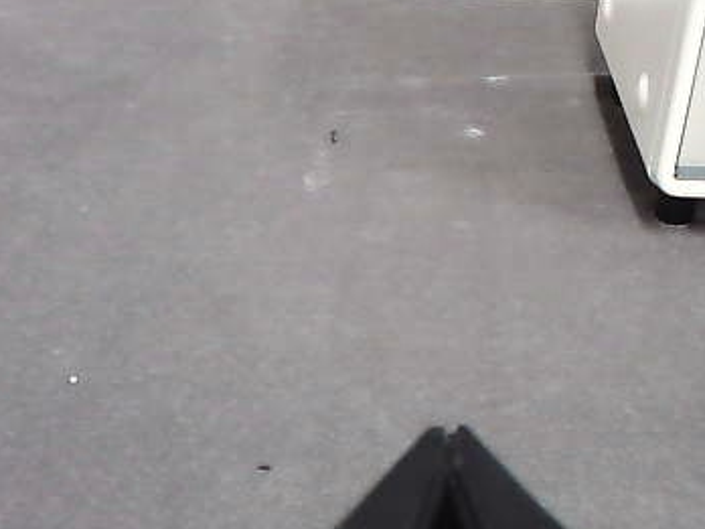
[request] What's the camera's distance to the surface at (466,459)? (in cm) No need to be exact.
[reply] 12 cm
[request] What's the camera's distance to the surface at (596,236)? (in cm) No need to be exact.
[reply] 40 cm
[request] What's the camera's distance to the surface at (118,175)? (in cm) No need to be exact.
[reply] 45 cm
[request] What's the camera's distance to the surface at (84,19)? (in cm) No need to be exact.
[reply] 64 cm
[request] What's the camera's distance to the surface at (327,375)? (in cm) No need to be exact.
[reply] 33 cm
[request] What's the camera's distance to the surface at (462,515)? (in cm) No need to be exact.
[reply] 10 cm
